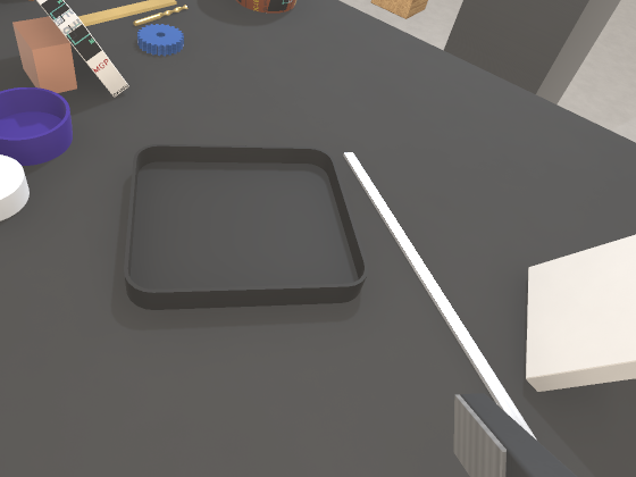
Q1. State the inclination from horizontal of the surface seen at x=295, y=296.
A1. Roughly 90 deg

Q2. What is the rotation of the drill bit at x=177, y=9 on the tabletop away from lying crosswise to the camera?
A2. Roughly 52 deg

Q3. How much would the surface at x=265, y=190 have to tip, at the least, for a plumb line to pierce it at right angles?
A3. Roughly 0 deg

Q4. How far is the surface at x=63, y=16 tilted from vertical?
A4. Roughly 63 deg

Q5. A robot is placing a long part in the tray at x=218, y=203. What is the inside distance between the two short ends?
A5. Roughly 6 inches

